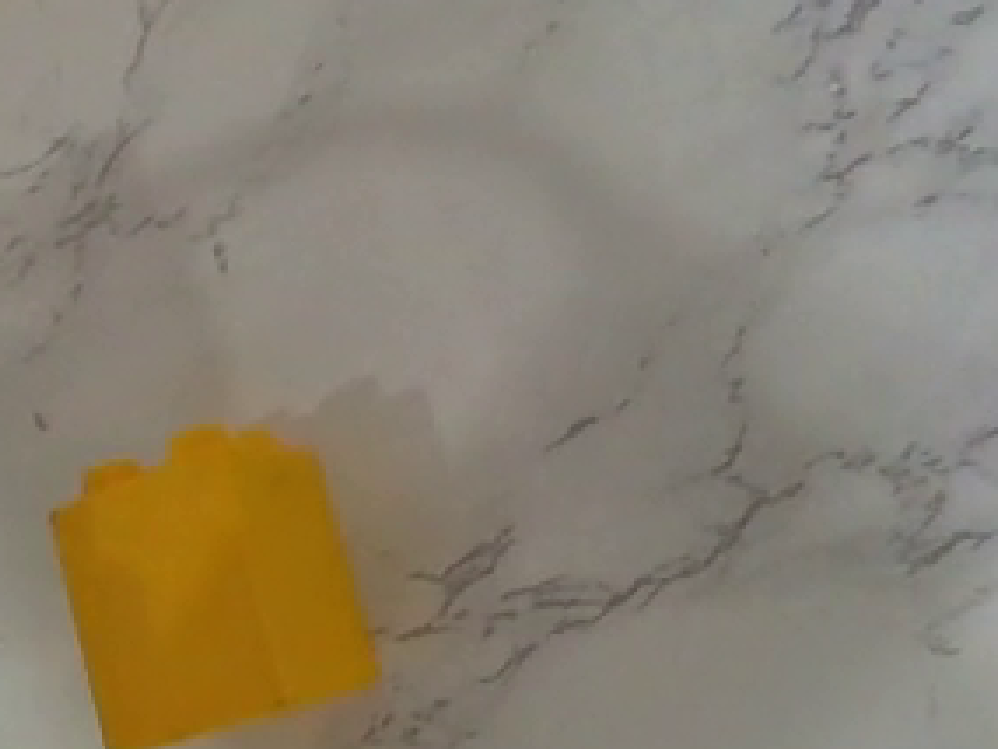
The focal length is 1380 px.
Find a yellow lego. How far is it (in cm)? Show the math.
Pixel: (215, 586)
Edges: (169, 441), (247, 721)
Size in pixels = √((247 − 169)² + (721 − 441)²) = 291 px
Physical size ≈ 4.1 cm
Distance from the camera = focal length × physical size / size in pixels = 1380 × 4.1 / 291 = 19.4 cm
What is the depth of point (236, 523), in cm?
19.4
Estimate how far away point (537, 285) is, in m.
0.212
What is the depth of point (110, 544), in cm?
20.3
